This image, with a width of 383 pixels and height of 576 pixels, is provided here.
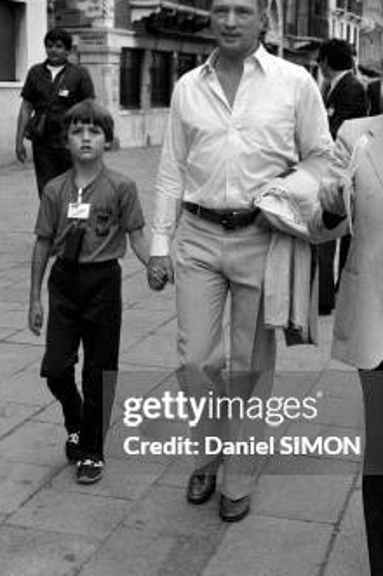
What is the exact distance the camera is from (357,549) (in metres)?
3.71

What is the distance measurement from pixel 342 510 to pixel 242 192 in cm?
128

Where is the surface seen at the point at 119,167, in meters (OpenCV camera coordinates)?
(-1.30, -2.15, 18.65)

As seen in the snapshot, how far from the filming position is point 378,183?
312cm

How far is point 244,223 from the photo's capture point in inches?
151

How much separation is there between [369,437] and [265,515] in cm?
90

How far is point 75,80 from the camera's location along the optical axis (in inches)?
340

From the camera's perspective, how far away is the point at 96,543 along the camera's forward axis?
369 centimetres

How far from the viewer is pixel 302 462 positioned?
455 cm

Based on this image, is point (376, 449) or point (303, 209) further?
point (303, 209)

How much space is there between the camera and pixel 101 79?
76.8 feet

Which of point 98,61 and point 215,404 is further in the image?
point 98,61

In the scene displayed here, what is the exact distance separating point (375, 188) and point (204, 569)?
4.57ft

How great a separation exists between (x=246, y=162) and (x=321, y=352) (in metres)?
2.72

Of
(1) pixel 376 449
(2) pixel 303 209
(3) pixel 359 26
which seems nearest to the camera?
(1) pixel 376 449

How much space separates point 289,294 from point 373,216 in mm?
774

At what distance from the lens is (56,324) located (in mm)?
4233

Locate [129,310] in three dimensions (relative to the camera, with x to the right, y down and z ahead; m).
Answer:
(-0.44, 0.16, 7.40)

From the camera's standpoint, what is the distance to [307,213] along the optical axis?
12.4 feet

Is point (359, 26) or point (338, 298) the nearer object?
point (338, 298)

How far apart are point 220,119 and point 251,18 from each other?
387 mm

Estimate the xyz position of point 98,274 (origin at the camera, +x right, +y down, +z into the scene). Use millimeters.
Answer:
(-375, -56, 4202)

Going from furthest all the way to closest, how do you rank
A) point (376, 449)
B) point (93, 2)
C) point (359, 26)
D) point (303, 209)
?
point (359, 26)
point (93, 2)
point (303, 209)
point (376, 449)
